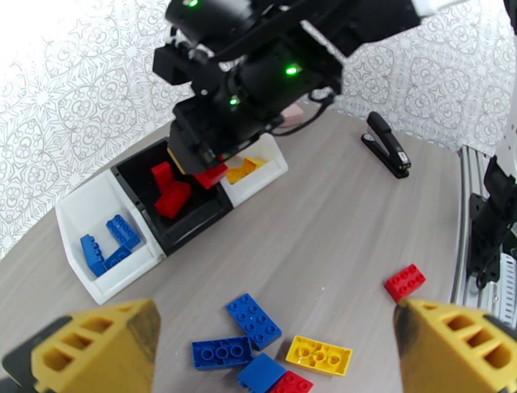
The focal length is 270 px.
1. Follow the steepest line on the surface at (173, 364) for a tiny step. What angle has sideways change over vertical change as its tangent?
Approx. 90°.
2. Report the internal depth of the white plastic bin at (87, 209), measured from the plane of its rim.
Approx. 7.6 cm.
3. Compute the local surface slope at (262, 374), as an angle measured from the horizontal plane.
Approx. 1°.
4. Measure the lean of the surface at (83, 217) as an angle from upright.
Approx. 2°.
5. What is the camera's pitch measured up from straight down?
Approx. 46°.
